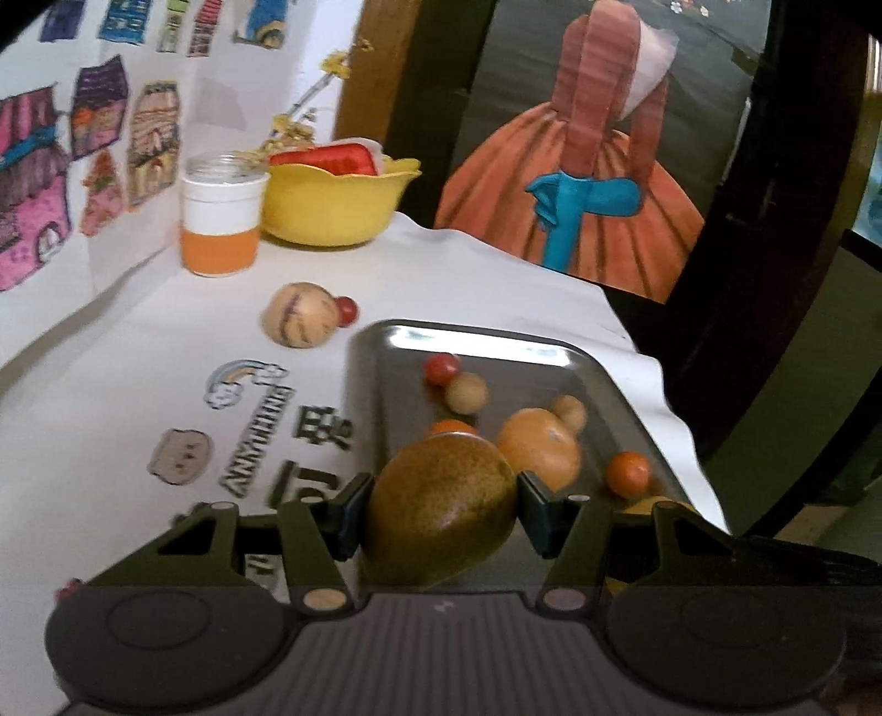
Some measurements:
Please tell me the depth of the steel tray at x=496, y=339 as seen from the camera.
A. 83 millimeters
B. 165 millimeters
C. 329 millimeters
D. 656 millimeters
C
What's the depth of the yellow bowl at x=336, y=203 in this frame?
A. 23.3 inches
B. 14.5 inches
B
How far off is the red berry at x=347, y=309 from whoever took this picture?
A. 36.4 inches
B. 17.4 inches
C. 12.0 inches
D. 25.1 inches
C
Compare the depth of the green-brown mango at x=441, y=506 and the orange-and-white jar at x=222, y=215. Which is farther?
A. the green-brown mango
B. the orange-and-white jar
B
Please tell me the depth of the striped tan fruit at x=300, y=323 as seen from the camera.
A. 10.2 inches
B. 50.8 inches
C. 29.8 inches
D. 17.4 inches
A
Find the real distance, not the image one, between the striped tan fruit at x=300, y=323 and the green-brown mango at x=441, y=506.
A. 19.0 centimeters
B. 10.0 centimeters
A
